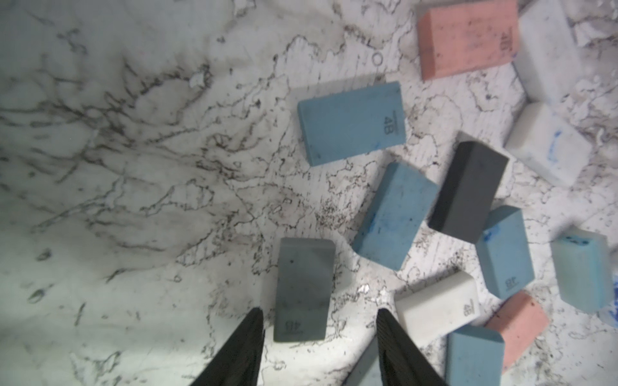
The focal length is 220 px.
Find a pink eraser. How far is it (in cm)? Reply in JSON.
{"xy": [465, 39], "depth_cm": 9.1}
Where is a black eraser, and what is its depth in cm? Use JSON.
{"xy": [469, 190], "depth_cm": 10.2}
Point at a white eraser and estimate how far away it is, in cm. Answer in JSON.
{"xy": [435, 307], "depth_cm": 11.0}
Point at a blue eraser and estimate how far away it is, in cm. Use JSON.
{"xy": [351, 123], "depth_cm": 8.6}
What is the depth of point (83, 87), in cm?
7.6
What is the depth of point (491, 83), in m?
0.11
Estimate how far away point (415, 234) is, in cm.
10.1
